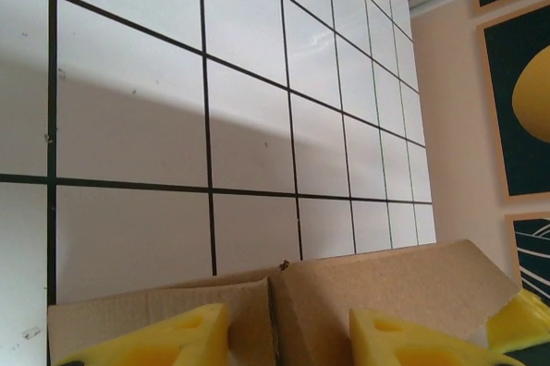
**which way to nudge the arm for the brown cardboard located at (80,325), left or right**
left

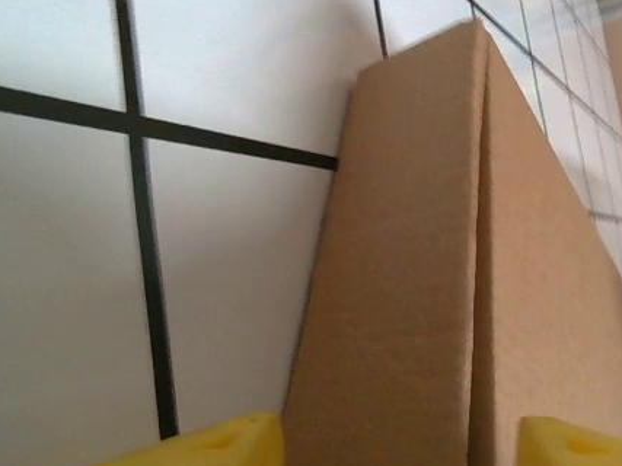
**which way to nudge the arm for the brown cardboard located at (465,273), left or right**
right

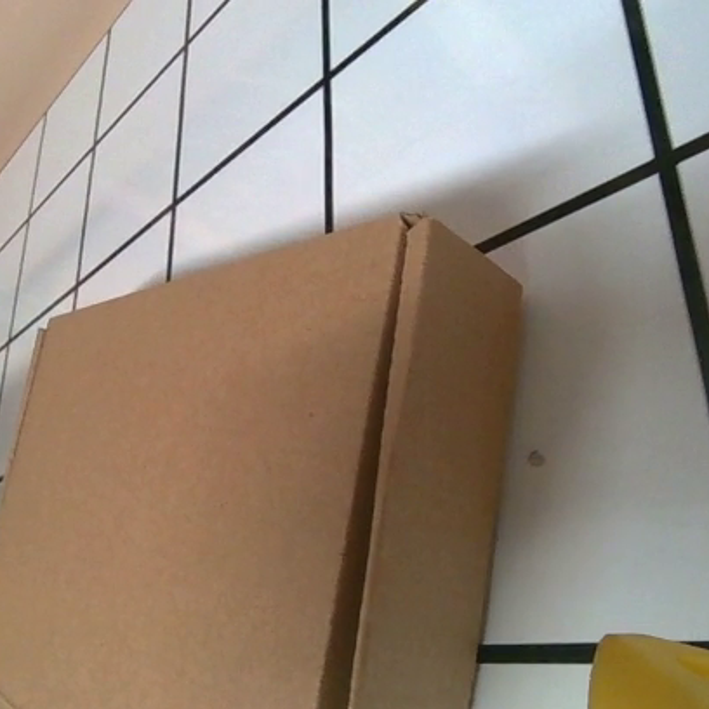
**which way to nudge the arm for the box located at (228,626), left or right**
left

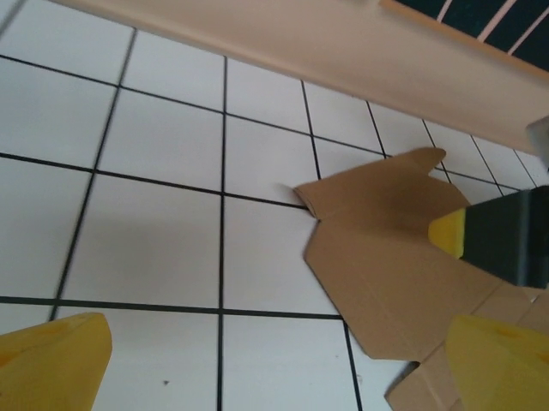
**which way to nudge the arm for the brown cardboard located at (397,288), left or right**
right

